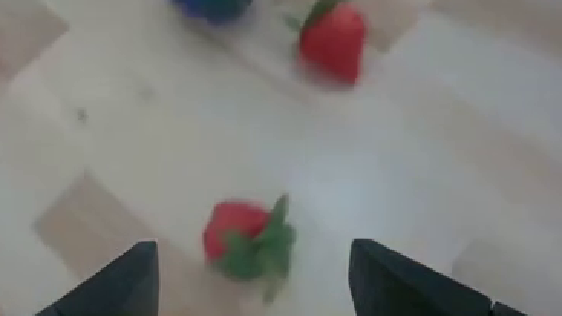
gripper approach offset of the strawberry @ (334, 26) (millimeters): 135
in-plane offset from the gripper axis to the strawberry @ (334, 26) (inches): right: 1.8, up: 1.5
